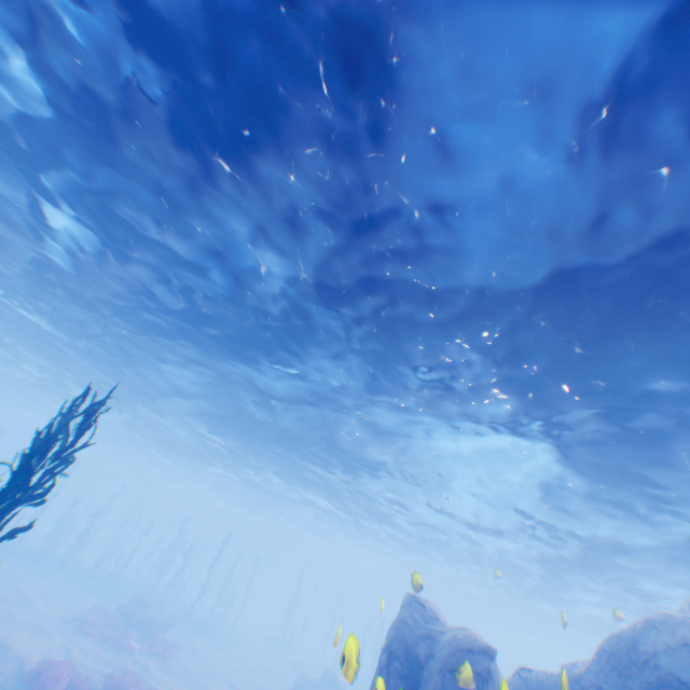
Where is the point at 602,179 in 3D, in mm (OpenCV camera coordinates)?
(4332, -2788, 5812)

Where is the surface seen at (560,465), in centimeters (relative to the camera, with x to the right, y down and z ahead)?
(828, 463, 1329)

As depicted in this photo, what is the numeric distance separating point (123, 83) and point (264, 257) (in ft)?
15.2

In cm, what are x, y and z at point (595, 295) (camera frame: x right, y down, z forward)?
(542, -106, 746)

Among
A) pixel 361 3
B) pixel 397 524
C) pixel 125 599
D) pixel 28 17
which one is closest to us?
pixel 361 3

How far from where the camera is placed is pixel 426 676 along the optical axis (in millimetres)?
7926

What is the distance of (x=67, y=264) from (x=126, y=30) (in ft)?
34.9

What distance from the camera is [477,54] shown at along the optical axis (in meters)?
5.13

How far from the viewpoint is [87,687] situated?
45.9 ft

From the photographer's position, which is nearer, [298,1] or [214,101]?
[298,1]

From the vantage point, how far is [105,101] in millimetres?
7762

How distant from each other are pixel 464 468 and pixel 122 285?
1689 cm

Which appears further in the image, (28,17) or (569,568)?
(569,568)

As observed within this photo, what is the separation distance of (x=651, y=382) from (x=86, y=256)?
1848 cm

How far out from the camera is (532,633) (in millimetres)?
56219

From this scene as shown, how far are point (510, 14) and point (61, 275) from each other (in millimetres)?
17636

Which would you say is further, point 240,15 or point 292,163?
point 292,163

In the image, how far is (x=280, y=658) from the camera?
3512 cm

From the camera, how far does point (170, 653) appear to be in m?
21.8

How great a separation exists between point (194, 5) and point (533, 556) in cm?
3105

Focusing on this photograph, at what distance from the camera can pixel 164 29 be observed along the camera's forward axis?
6250 millimetres

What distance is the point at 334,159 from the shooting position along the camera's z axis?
7.04 m

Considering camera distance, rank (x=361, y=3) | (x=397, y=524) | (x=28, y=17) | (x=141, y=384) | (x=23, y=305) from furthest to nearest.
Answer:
(x=397, y=524) → (x=141, y=384) → (x=23, y=305) → (x=28, y=17) → (x=361, y=3)
